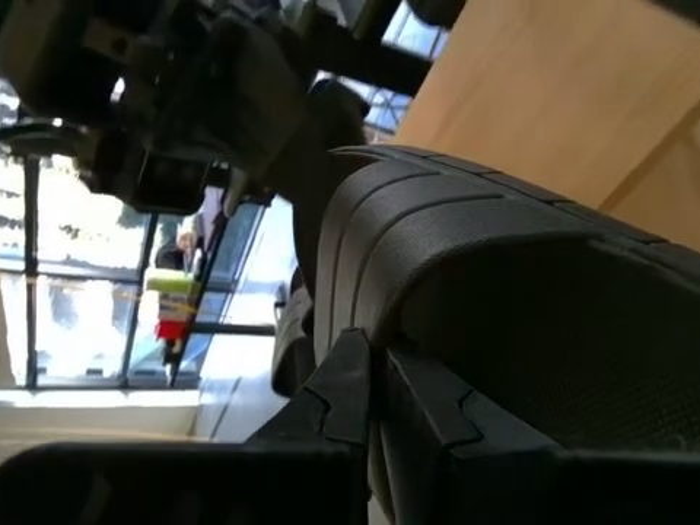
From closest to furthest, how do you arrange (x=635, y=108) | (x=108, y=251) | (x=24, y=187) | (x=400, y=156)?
(x=400, y=156)
(x=635, y=108)
(x=24, y=187)
(x=108, y=251)

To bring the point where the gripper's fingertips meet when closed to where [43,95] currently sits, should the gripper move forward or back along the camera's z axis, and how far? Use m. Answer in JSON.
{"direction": "forward", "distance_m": 0.048}

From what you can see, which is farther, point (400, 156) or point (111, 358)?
point (111, 358)

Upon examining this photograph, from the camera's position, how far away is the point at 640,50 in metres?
0.230

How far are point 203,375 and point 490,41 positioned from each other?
205.74 inches

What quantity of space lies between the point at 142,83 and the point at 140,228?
376.7 centimetres

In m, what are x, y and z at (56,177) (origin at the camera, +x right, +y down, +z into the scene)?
(-2.011, -0.583, 3.123)

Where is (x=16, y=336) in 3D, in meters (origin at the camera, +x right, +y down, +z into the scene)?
(-2.807, 0.621, 3.810)

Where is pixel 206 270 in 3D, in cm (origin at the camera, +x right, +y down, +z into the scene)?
(-61.9, 3.5, 200.0)

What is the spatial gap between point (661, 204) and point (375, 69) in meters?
0.532

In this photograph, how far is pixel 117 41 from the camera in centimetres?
16.3

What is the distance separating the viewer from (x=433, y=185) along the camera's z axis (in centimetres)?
13.3

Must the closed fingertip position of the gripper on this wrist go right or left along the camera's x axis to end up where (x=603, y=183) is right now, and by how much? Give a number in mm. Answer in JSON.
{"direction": "right", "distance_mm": 124}

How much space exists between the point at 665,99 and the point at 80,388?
521.1 cm

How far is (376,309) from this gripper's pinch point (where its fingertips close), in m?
0.012

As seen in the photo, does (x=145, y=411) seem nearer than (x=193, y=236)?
No

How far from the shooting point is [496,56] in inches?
12.51

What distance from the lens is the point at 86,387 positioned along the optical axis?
4.449 m

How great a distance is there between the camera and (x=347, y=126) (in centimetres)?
23.3

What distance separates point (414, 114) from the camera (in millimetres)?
391

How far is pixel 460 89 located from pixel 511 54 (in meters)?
0.047

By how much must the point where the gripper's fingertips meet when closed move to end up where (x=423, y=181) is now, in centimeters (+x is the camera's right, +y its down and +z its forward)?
(1.6, -4.3, 2.7)

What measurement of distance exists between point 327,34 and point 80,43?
0.614 meters

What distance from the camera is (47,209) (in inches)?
127.96

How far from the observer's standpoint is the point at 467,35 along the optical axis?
0.346 meters

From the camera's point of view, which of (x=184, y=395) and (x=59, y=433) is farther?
(x=184, y=395)

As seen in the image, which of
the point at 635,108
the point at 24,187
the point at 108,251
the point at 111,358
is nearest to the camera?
the point at 635,108
